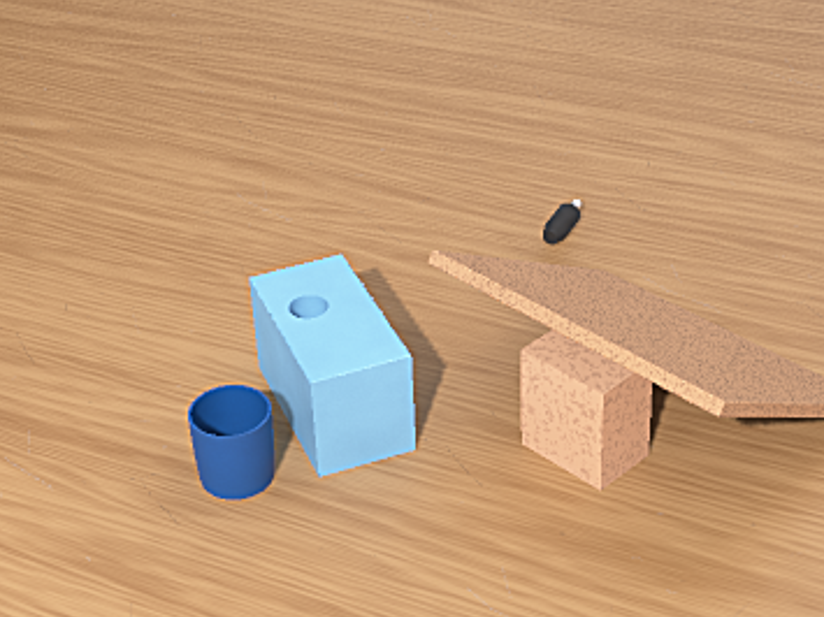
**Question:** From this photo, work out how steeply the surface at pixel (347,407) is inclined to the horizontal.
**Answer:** 90 degrees

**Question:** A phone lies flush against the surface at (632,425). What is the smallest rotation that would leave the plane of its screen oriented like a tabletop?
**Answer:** 90 degrees

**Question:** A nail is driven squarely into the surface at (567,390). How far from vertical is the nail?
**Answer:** 89 degrees

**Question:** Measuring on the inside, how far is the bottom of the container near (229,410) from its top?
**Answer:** 2.8 centimeters

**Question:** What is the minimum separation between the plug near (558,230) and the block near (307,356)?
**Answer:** 12.5 centimeters

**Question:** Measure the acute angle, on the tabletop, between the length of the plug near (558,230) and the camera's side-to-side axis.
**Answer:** 63 degrees

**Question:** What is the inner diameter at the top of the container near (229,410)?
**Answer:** 3.3 centimeters

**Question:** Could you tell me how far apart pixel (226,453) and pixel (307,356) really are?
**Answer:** 5.4 centimeters

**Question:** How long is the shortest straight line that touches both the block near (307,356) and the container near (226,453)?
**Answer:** 1.4 centimeters

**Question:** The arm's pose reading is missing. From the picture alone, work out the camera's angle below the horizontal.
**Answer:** 36 degrees

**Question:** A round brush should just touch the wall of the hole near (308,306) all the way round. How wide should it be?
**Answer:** 1.8 centimeters

